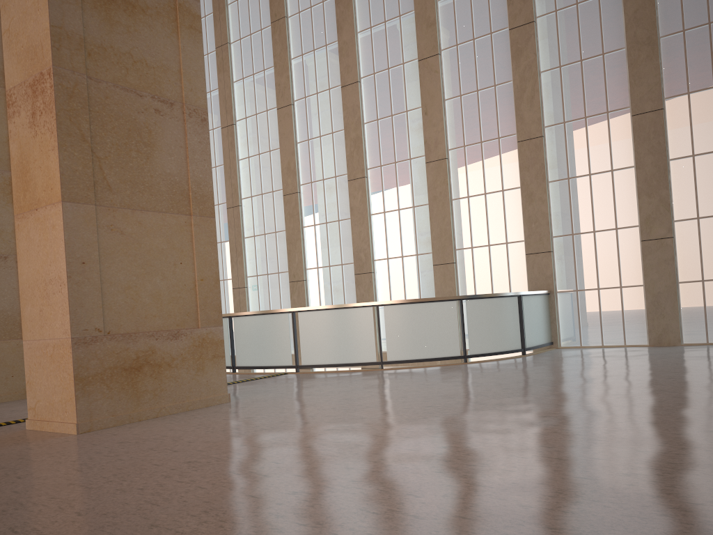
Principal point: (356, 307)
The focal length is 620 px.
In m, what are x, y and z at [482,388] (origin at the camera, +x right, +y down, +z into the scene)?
(2.27, 1.45, 11.12)

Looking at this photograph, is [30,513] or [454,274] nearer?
[30,513]

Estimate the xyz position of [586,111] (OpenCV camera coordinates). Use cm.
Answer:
(673, -573, 1803)

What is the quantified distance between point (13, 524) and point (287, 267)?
20.3 metres

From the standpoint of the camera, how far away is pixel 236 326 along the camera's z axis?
17951 millimetres

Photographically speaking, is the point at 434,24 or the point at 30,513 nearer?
the point at 30,513

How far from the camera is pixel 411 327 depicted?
1591 cm

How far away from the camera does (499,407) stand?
8930mm

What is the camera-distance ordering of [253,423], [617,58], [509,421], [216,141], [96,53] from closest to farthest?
1. [509,421]
2. [253,423]
3. [96,53]
4. [617,58]
5. [216,141]

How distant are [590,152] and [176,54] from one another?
12152mm

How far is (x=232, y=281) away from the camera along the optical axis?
2675 centimetres

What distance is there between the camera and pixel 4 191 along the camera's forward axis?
1505cm

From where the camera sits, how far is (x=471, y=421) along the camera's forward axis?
316 inches

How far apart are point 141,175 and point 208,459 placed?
5699mm

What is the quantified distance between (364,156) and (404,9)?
5156 millimetres

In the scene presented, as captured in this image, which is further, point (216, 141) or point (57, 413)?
point (216, 141)

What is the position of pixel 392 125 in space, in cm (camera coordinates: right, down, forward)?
(127, -649, 2188)

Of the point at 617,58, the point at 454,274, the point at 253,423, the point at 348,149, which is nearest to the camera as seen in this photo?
the point at 253,423

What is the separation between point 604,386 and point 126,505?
25.9 ft

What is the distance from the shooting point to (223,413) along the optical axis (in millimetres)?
10341

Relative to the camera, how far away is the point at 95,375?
31.4ft

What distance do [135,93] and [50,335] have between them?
14.1ft

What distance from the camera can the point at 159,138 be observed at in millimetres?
10871
